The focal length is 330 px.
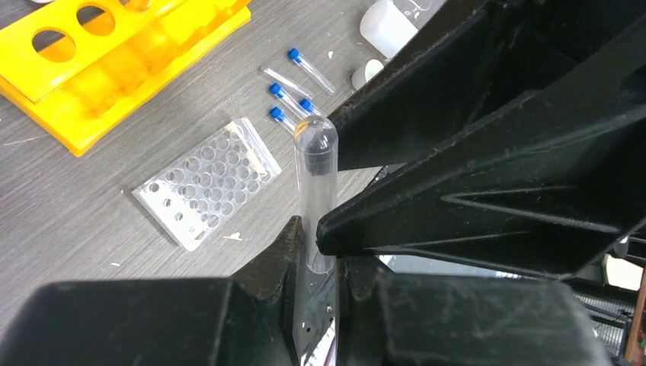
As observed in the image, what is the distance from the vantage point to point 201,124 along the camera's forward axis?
1.170 ft

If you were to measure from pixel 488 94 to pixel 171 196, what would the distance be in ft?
1.018

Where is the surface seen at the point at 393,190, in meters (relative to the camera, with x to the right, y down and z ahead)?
(0.018, 0.001, 0.085)

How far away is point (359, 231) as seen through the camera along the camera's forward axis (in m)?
0.091

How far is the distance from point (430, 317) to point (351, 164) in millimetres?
93

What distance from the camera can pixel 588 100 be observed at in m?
0.067

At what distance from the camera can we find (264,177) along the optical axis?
39.0 centimetres

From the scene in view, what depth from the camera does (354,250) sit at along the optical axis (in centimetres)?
9.7

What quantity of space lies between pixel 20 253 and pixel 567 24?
1.244ft

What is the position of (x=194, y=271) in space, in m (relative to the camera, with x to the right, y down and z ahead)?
(-0.139, 0.093, 0.357)

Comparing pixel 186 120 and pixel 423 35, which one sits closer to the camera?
pixel 423 35

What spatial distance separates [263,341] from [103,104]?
312mm

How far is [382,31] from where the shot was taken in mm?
471

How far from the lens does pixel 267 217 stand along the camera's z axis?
0.412 metres

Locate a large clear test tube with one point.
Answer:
(314,168)

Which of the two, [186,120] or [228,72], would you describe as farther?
[228,72]

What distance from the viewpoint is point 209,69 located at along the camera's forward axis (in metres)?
0.360

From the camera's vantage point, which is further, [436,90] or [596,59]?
[436,90]
